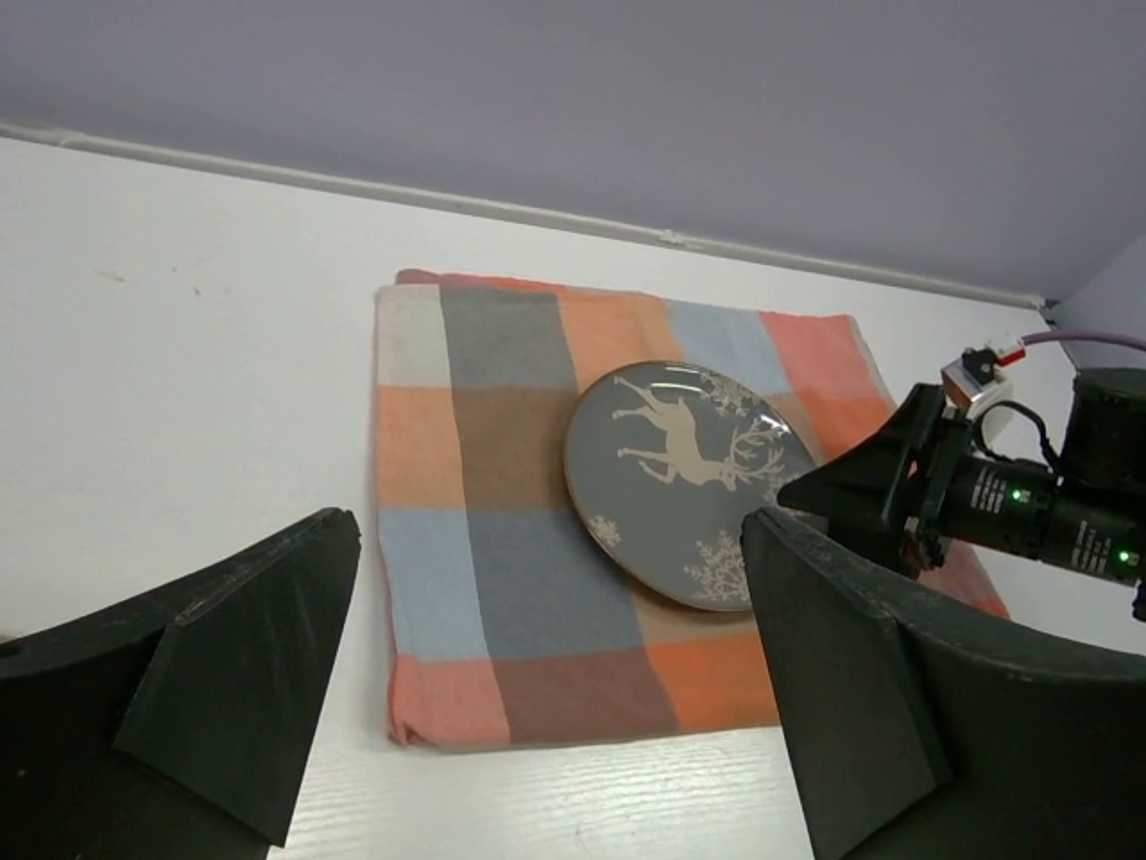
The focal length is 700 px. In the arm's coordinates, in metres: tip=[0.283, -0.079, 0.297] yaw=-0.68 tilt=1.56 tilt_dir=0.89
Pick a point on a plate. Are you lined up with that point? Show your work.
Plate: pixel (677, 452)
Going straight down, the gripper lands at: (412, 793)
Offset right in the picture ≈ 0.164 m
Offset up in the picture ≈ 0.247 m
Picture right, in the arm's axes = (cos(yaw), sin(yaw)) = (cos(-0.68), sin(-0.68)) = (0.778, -0.629)
Picture up, in the arm's axes = (-sin(yaw), cos(yaw)) = (0.629, 0.778)
Move = offset right × picture right + offset up × picture up = 0.164 × (0.778, -0.629) + 0.247 × (0.629, 0.778) = (0.283, 0.089) m
Goal = tip + move = (0.283, -0.079) + (0.283, 0.089) = (0.566, 0.010) m
Length of the move = √(0.283² + 0.089²) = 0.297 m
Lined up (within 0.02 m)? 0.297 ≥ 0.02, so no
